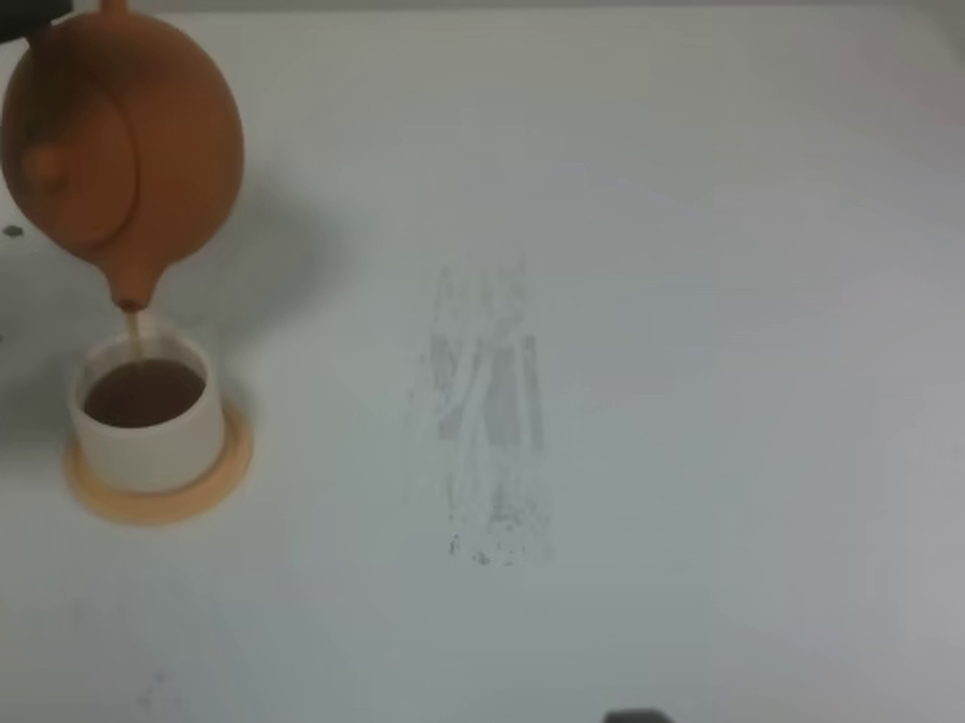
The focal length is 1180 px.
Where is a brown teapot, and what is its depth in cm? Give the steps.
Pixel: (120, 122)
Endpoints: (36, 225), (203, 53)
Size in pixels = √((203 − 36)² + (225 − 53)²) = 240 px
True size ≈ 7.3 cm
Depth = focal length × true size ÷ size in pixels = 1180 × 7.3 ÷ 240 = 35.9 cm
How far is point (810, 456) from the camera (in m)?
0.47
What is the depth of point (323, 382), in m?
0.50
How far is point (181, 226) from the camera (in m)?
0.37
